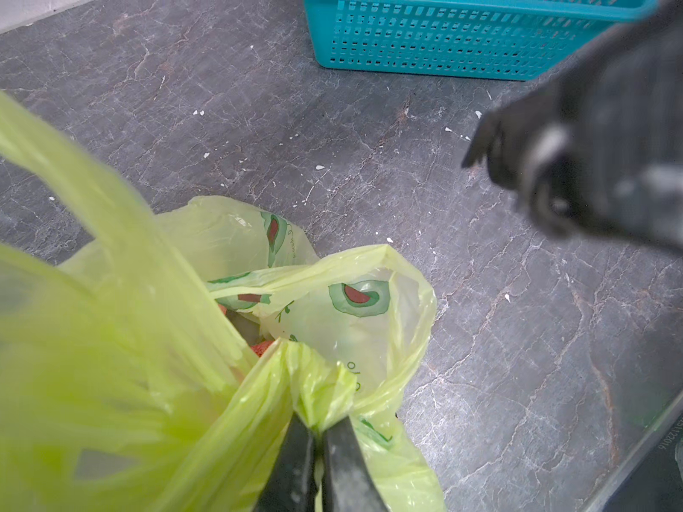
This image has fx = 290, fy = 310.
point (193, 136) camera depth ... 29.4 cm.
depth at point (70, 53) ... 29.8 cm.
greater camera distance (point (221, 166), point (480, 116)) ... Point (480, 116).
point (480, 116)–point (221, 166) distance ... 31.0 cm.
point (457, 272) depth value ... 30.2 cm.
point (436, 201) range from camera ... 31.9 cm.
